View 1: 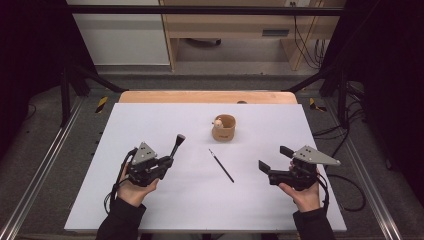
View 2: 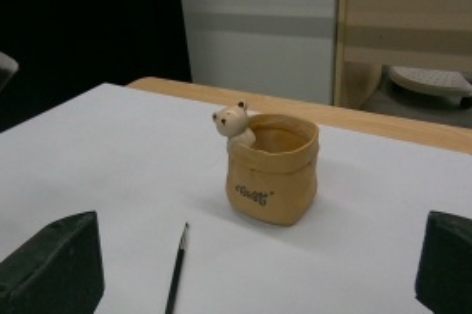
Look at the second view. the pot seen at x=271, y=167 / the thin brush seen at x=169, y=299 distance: 128 mm
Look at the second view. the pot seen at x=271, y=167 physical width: 73 mm
